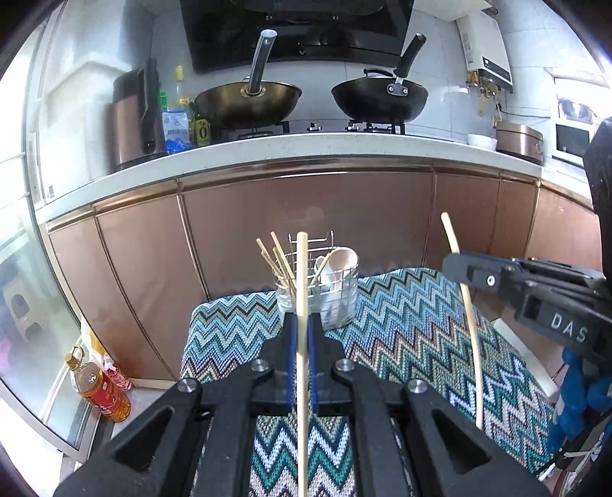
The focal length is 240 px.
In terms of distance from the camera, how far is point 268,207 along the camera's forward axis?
458 millimetres

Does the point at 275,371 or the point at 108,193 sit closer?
the point at 275,371

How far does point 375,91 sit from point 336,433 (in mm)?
753

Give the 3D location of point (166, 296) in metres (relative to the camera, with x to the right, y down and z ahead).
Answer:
(-0.348, 0.099, 0.520)

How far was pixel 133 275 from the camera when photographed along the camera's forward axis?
1.577 ft

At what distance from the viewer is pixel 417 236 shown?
0.54 metres

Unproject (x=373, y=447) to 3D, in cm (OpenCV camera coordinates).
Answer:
(1.8, 4.8, 4.3)

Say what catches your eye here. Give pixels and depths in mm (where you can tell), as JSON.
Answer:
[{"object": "clear cup", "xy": [333, 306]}, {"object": "kettle", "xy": [130, 118], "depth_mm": 356}, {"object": "pale wooden chopstick", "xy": [302, 275], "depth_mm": 129}, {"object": "oil bottle", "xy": [101, 390]}, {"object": "zigzag cloth", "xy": [421, 325], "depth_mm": 395}, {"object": "rice cooker", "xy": [520, 139]}]

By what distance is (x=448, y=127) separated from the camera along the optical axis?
3.035ft

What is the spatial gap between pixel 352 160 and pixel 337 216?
4.79 inches

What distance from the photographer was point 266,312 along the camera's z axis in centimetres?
47.2

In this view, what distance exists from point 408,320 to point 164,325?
2.036 ft

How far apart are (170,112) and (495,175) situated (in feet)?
3.19

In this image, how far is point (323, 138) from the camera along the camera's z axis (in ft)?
1.31

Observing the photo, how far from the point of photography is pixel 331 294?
377 millimetres

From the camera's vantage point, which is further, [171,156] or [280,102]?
[280,102]

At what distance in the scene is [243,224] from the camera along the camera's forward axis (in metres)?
0.47

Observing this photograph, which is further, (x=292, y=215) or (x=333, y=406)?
(x=292, y=215)
